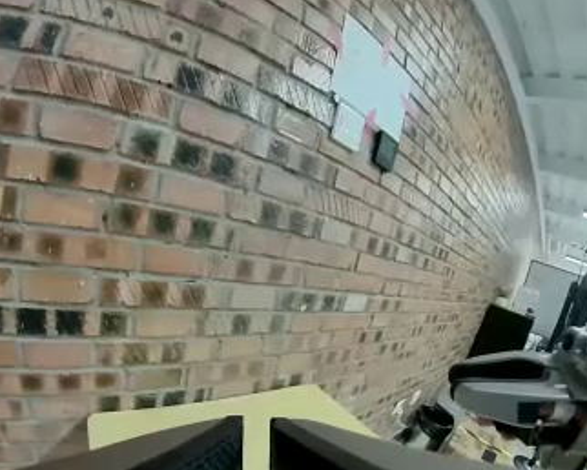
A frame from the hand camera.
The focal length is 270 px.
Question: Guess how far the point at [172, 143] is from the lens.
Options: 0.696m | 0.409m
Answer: 0.409m

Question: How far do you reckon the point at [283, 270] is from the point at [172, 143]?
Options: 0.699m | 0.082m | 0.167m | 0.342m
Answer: 0.342m

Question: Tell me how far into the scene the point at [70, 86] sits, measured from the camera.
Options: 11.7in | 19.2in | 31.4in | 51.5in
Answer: 11.7in

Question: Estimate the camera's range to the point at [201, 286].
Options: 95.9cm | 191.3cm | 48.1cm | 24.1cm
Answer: 48.1cm

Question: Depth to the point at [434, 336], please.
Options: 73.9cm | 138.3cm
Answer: 138.3cm

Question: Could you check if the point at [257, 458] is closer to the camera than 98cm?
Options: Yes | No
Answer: Yes

